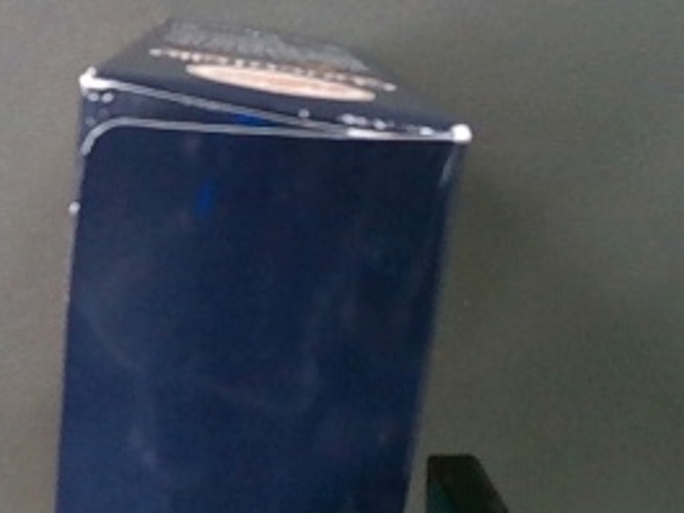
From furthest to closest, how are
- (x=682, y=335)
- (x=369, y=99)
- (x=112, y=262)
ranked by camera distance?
(x=682, y=335) → (x=369, y=99) → (x=112, y=262)

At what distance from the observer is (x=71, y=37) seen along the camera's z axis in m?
0.215

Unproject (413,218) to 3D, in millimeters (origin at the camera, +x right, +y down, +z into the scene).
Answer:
(7, -4, 102)

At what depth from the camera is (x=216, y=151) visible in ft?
0.316

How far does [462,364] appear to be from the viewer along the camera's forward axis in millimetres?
248

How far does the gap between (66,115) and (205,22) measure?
38 mm

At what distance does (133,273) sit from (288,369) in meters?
0.019

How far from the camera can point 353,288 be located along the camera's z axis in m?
0.103

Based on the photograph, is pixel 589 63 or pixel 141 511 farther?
pixel 589 63

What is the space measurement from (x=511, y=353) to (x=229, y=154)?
16.3 cm

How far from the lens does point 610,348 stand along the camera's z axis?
25.1cm

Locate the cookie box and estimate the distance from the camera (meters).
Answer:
(247, 384), 0.104 meters

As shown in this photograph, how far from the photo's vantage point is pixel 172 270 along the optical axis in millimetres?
99

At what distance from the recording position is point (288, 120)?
97 mm

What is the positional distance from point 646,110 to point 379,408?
0.152 meters

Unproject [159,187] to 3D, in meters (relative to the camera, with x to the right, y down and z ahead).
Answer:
(-0.018, -0.007, 0.097)

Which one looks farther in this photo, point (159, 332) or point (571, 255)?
point (571, 255)

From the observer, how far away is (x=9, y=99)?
21.7 cm
